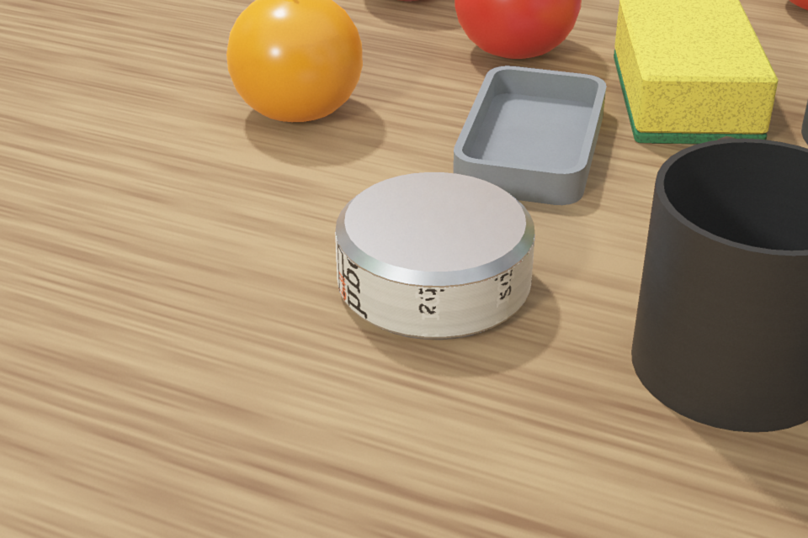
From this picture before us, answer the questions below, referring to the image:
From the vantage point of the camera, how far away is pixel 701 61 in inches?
24.38

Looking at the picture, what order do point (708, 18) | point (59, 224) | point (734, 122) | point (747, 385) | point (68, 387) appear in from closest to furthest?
1. point (747, 385)
2. point (68, 387)
3. point (59, 224)
4. point (734, 122)
5. point (708, 18)

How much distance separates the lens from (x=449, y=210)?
1.677ft

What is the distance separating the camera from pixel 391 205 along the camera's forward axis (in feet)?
1.688

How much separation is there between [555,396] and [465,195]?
0.340 ft

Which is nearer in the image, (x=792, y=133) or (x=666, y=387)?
(x=666, y=387)

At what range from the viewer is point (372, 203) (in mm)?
516

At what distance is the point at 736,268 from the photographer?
16.16 inches

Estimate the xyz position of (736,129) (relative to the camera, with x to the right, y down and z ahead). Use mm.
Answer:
(173, -73, 620)

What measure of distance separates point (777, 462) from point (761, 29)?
1.278ft

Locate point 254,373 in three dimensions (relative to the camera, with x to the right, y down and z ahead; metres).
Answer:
(-0.060, 0.042, 0.478)

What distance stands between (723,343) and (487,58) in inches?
12.90

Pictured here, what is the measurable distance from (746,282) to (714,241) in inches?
0.72

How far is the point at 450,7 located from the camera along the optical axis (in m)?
0.774

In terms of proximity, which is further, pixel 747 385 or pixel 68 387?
pixel 68 387

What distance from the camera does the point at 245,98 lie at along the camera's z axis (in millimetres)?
628

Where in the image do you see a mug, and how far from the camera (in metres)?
(726,292), 0.418 metres

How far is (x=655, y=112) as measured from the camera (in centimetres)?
61.6

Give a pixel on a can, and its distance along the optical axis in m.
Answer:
[434, 255], 0.484 m
